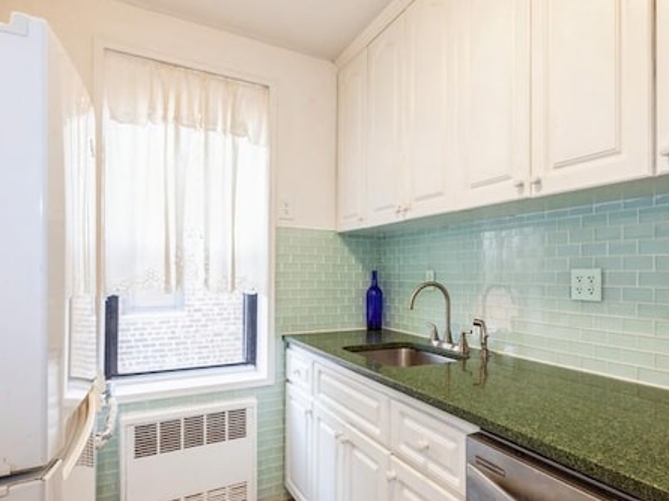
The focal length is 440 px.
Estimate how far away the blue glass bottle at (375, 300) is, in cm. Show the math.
Edge pixels: (374, 269), (373, 331)
Real span ≈ 36.7 cm
Span in pixels = √((374 - 373)² + (331 - 269)²) = 62 px
Distance = focal length × real span / span in pixels = 440 × 36.7 / 62 = 260.5 cm
